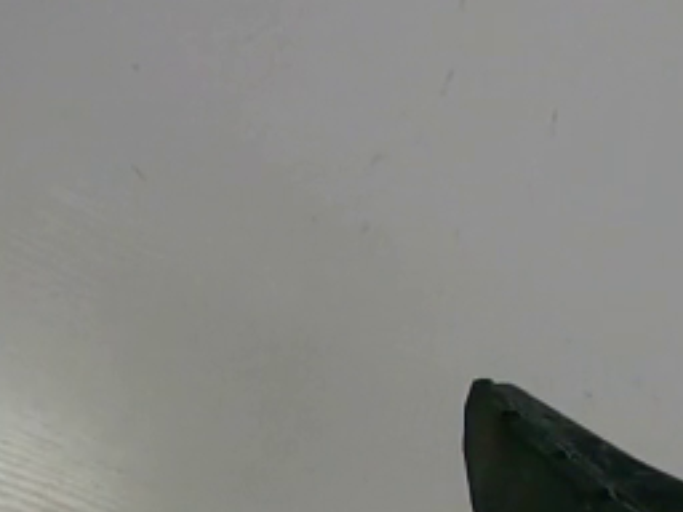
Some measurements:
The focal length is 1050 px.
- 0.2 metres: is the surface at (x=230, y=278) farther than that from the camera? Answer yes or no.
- Yes.
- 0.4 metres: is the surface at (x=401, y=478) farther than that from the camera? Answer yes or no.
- Yes.
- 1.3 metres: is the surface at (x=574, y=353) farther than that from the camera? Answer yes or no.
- No.
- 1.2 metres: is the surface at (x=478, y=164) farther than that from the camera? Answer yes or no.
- No.
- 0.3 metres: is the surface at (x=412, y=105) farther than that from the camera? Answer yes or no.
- Yes.
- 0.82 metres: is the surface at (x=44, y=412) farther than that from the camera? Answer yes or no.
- No.
